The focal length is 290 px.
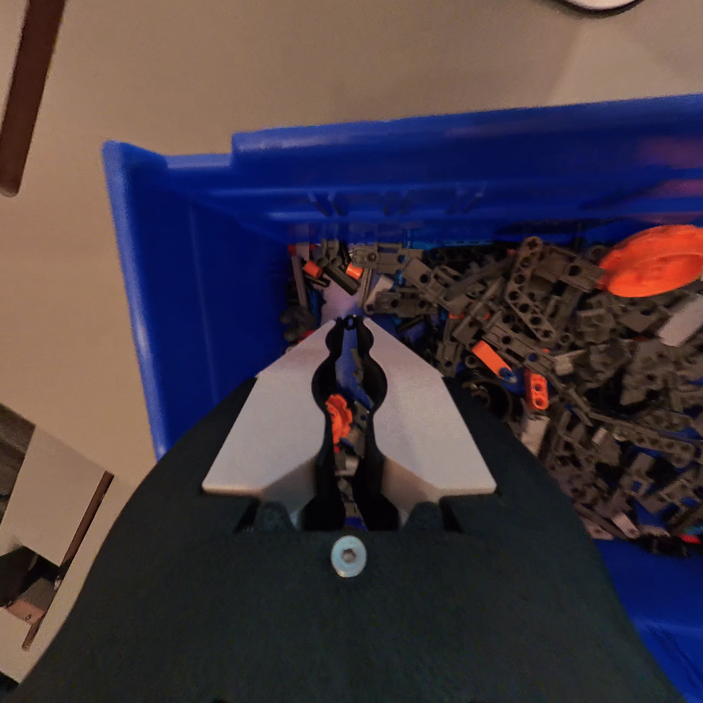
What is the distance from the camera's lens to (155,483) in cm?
6.4

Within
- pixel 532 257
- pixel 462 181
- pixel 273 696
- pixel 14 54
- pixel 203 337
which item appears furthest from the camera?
pixel 14 54

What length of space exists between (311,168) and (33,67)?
0.725 feet

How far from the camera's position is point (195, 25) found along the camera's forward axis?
0.498 feet

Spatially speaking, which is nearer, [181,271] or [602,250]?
[181,271]

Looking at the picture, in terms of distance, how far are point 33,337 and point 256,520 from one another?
10.46 inches

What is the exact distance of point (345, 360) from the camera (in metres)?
0.185

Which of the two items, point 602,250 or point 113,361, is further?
point 113,361

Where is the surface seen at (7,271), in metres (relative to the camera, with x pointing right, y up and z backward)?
(-0.236, 0.055, -0.202)

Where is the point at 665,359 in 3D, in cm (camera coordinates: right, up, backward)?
(15.1, -0.4, -14.2)

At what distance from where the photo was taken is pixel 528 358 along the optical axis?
0.159m

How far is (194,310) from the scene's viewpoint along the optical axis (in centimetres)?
10.5

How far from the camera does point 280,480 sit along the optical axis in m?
0.065

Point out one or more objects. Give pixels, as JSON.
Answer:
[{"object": "tiny black ring", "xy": [350, 322]}]

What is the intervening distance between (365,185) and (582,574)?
0.337 ft

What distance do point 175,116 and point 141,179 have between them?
0.413 feet

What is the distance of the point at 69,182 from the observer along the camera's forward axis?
7.13 inches

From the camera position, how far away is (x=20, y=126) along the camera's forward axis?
0.578 ft
